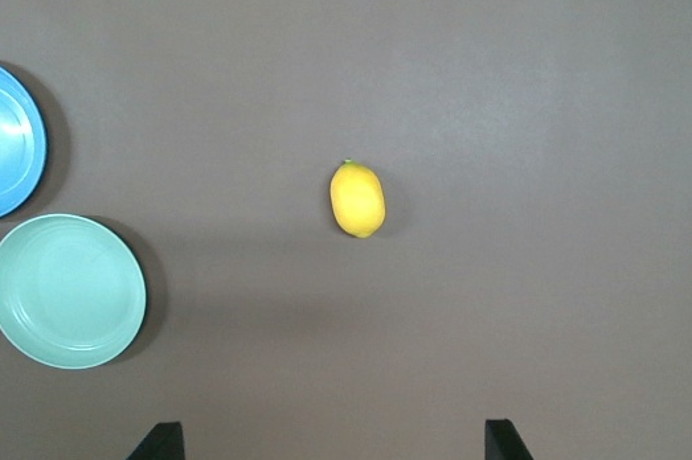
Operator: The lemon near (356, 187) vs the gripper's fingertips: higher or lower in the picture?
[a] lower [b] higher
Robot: [b] higher
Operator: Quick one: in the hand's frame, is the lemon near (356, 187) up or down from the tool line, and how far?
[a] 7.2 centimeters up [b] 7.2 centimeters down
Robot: [a] 7.2 centimeters up
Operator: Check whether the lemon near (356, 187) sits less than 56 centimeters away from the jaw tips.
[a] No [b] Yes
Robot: [b] Yes
